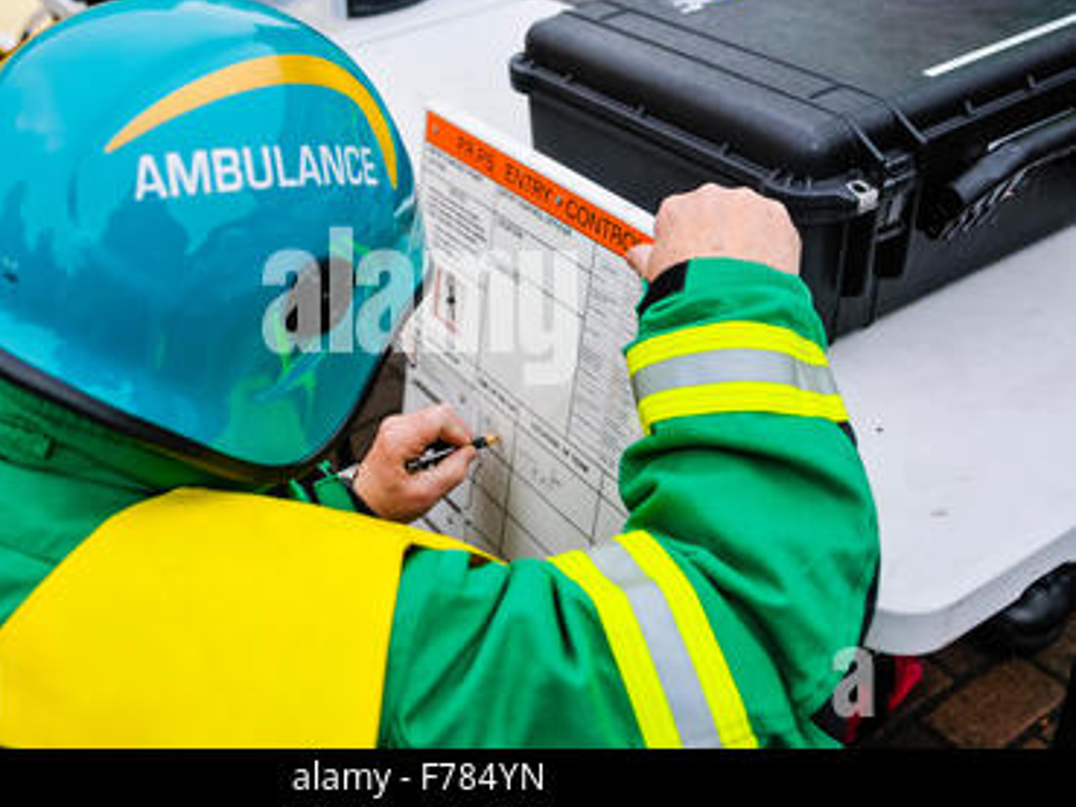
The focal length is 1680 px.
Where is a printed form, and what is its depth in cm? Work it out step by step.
Position in the image: (523, 336)
Edge pixels: (494, 132), (552, 552)
Size in the image = √((552 - 494)² + (552 - 132)²) = 424 px
Real size ≈ 28.5 cm
Depth = focal length · real size / size in the image = 1680 · 28.5 / 424 = 112.9 cm
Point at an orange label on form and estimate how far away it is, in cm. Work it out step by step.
Position in the image: (535, 187)
Edge pixels: (427, 123), (634, 246)
Size in the image = √((634 - 427)² + (246 - 123)²) = 241 px
Real size ≈ 15.4 cm
Depth = focal length · real size / size in the image = 1680 · 15.4 / 241 = 107.4 cm
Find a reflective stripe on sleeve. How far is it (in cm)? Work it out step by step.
Position in the image: (733, 374)
Edge pixels: (631, 371), (832, 380)
Size in the image = √((832 - 631)² + (380 - 371)²) = 201 px
Real size ≈ 10.6 cm
Depth = focal length · real size / size in the image = 1680 · 10.6 / 201 = 88.6 cm
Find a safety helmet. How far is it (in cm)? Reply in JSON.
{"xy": [176, 228], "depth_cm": 83.5}
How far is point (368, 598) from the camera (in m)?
0.82
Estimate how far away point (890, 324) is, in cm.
118.5
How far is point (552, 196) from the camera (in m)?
1.07
